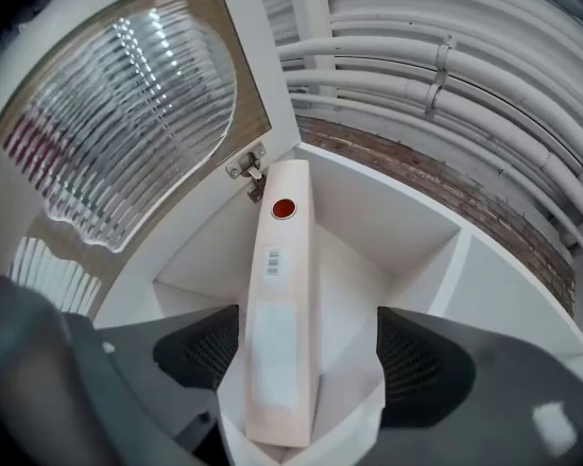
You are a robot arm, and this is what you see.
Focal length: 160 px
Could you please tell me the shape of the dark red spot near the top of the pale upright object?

Round

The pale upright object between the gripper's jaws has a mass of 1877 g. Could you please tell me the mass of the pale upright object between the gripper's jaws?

1877 g

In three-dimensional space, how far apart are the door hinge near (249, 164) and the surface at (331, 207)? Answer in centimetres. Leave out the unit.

17.6

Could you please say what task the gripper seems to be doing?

Placing or removing a binder-like object

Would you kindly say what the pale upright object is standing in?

A white cabinet or shelf compartment

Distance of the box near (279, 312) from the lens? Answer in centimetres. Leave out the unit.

13.1

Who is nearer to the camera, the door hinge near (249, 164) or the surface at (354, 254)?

door hinge near (249, 164)

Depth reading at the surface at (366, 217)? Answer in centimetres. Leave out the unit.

24.4

